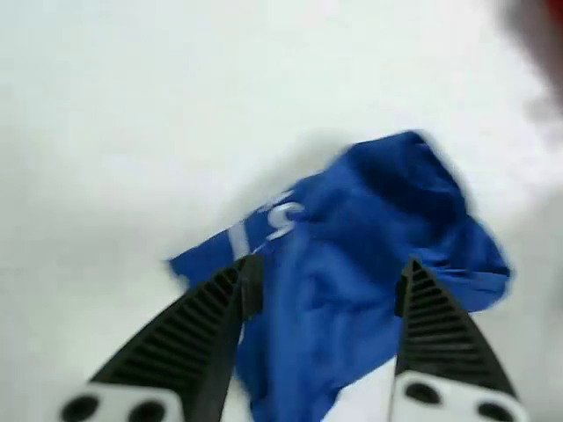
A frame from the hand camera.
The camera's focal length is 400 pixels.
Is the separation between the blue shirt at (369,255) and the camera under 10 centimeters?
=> nope
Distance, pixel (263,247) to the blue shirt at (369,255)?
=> approximately 6.1 centimeters
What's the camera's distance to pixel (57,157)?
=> approximately 24.3 centimeters
